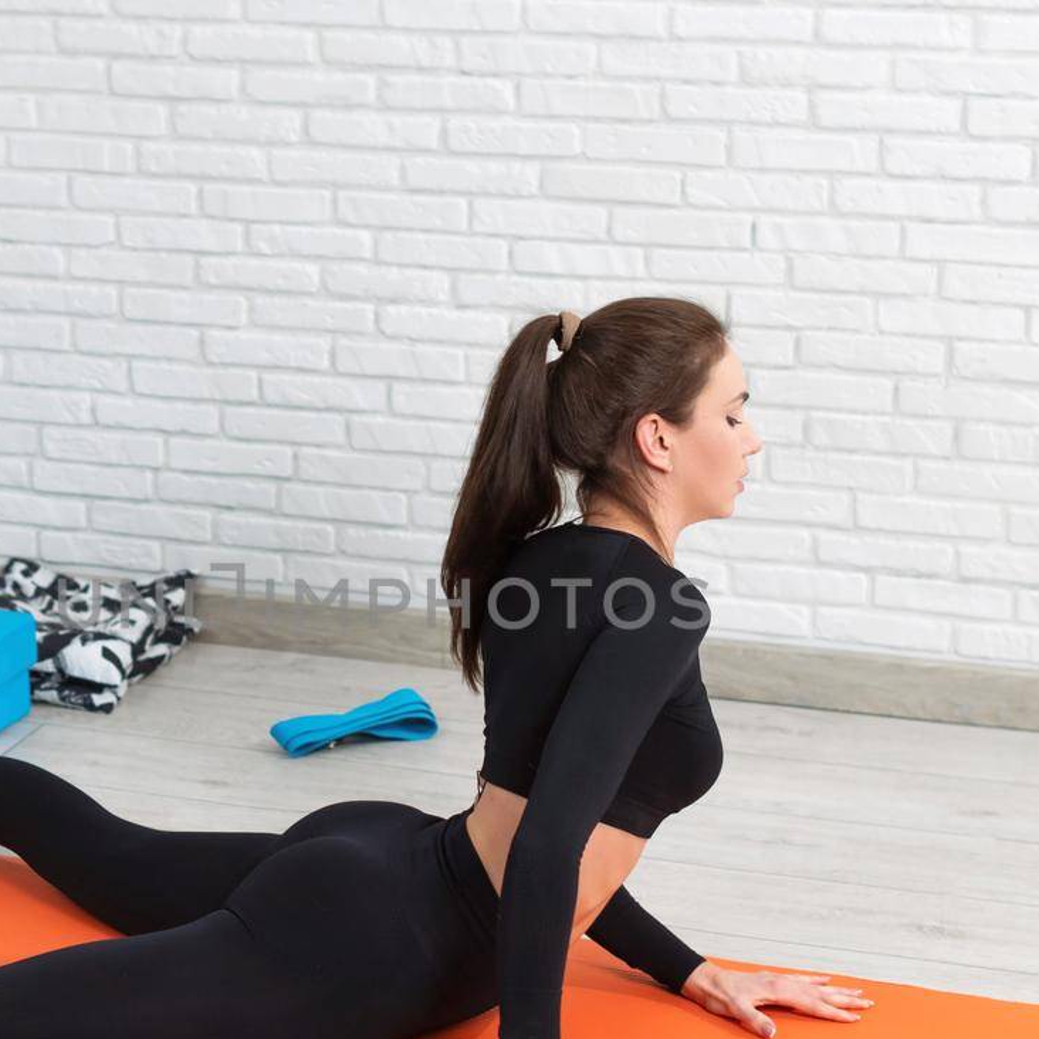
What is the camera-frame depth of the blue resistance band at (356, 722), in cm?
380.1
